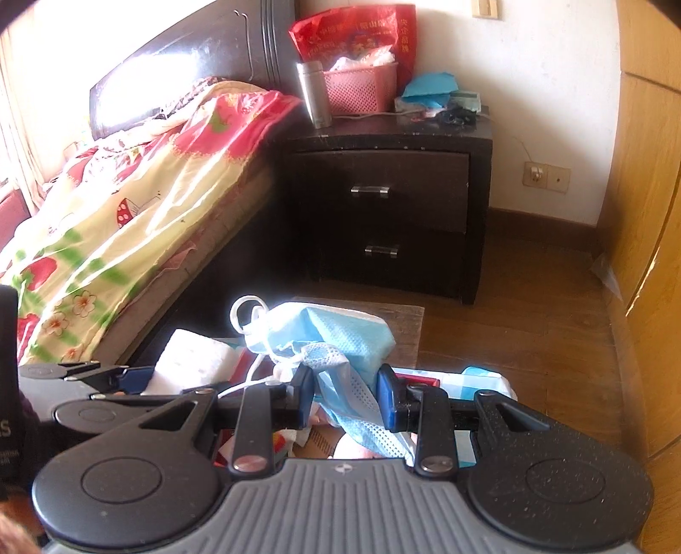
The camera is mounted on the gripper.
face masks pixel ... (340, 336)
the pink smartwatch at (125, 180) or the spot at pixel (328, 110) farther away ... Not in the image.
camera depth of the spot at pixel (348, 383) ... 12.1cm.
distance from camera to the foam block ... 20.6cm.
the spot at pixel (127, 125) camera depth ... 113.8cm.
